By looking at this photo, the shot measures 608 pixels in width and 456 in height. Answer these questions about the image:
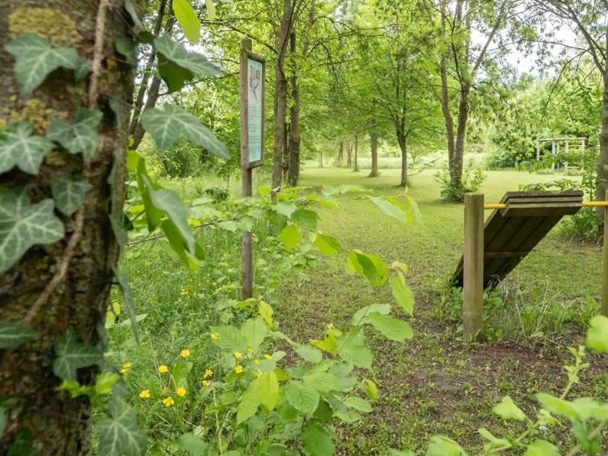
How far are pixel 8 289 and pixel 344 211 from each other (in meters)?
9.58

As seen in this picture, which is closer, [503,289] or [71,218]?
[71,218]

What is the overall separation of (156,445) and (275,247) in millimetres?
2702

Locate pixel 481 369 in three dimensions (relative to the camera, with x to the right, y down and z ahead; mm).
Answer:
(1266, 990, 3503)

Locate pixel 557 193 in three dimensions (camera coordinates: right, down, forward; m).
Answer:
(1.87, -0.26, 3.52)

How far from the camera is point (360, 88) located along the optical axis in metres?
14.7

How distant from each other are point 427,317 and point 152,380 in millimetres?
2649

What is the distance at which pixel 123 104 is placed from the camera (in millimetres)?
718

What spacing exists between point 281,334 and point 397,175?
22.4 metres

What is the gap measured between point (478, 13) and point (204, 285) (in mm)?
6642

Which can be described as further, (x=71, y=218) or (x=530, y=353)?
(x=530, y=353)

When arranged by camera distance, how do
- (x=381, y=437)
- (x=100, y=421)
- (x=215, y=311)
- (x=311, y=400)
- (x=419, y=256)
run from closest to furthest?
(x=100, y=421)
(x=311, y=400)
(x=381, y=437)
(x=215, y=311)
(x=419, y=256)

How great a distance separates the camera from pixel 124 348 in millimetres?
2681

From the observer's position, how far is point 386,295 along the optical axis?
16.5 ft

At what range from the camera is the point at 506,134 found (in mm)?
10294

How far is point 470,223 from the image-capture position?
11.8ft

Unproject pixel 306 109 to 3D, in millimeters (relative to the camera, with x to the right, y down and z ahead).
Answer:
(103, -3756, 14988)

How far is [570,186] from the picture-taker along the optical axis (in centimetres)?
682

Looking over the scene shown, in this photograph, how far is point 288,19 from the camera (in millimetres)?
4687

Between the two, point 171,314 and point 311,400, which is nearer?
point 311,400

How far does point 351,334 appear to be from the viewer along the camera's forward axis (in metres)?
1.13

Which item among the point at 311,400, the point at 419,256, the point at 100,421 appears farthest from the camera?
the point at 419,256

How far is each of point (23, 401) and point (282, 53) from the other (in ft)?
14.3
